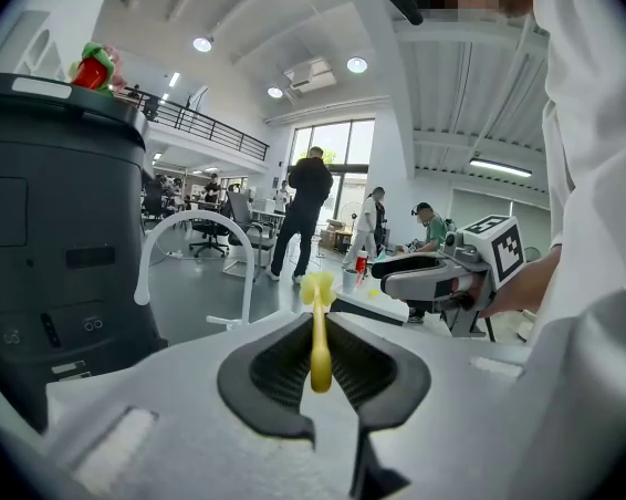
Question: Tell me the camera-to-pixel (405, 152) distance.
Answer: 2.53 m

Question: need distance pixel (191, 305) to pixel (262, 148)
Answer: 6.38 m

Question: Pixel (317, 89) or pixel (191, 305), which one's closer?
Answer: pixel (191, 305)

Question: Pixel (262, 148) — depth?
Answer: 5.70 m

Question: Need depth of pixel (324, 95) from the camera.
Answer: 3.95 m

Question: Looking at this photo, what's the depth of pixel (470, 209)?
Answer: 3.18 m

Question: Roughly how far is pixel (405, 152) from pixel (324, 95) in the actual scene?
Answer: 3.62 m

